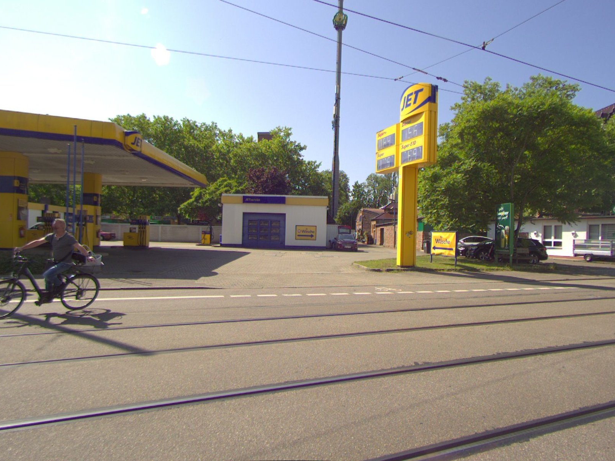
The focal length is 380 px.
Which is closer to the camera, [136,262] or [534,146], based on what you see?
[136,262]

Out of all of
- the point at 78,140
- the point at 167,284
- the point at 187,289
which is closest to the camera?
the point at 187,289

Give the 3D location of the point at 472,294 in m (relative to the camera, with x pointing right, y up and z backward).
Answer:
(4.41, -1.66, -10.31)

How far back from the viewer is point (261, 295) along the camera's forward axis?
8909 millimetres

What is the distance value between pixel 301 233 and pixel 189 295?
2448 cm

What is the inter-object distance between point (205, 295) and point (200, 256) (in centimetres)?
1086

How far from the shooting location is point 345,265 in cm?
1772

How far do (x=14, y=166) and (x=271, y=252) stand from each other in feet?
47.1

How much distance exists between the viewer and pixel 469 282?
1336 centimetres

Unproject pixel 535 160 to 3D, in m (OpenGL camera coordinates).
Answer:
(12.94, 3.85, -22.07)

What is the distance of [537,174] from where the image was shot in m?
22.2

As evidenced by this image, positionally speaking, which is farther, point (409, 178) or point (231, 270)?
point (409, 178)

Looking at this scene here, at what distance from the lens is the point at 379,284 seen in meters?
12.2

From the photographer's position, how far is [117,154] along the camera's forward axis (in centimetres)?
1784

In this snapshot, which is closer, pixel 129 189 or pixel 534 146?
pixel 534 146

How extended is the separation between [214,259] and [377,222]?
40.8 meters

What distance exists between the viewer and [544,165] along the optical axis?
2172 centimetres

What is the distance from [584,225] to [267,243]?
25.4 m

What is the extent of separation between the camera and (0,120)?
13585mm

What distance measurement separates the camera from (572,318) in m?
7.35

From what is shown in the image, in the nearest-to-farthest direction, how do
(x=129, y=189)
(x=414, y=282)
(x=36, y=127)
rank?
1. (x=414, y=282)
2. (x=36, y=127)
3. (x=129, y=189)

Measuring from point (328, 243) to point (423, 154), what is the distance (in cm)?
2098

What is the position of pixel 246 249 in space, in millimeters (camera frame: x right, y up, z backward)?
(-4366, -1307, -26842)
